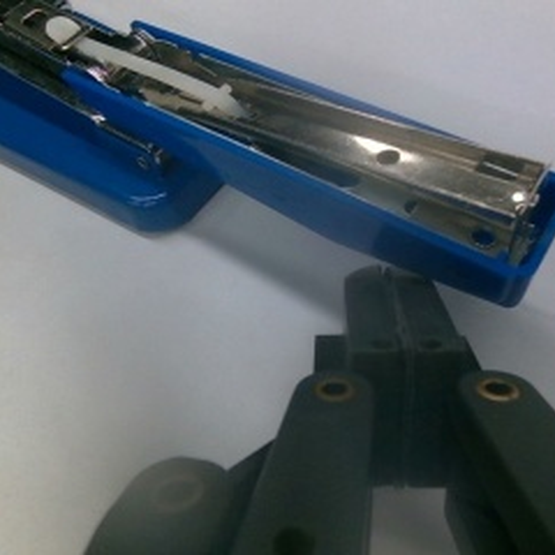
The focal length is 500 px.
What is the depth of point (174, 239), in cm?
13.0
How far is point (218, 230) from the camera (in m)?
0.13
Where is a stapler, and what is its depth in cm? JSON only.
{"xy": [139, 119], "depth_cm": 11.2}
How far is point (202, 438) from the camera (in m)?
0.10
